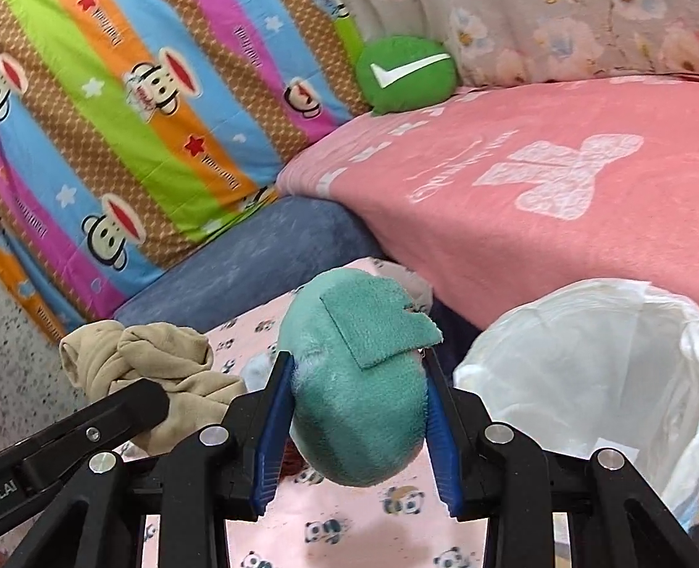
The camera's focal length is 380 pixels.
Give the 3D distance separating point 373,157 and the white plastic bag near 601,379. I need it in mm.
741 mm
Give the 3D distance separating point 627,113 and point 648,128. I need it in mm.
96 mm
Give the 3D distance separating point 137,374 and point 451,390. I need it in mm.
123 mm
Give the 3D distance separating point 361,389 and point 55,104. I need it in mm.
1181 mm
which one closer to camera, the white plastic bag near 601,379 or point 137,374?
Point 137,374
Estimate the camera's range to point 361,389. I need it in mm.
100 mm
Estimate how far from the lens point 627,113 is. I need it in mm.
535 mm
Point 373,157 vs point 451,390: is the first one nearer the camera? Answer yes or no.
No
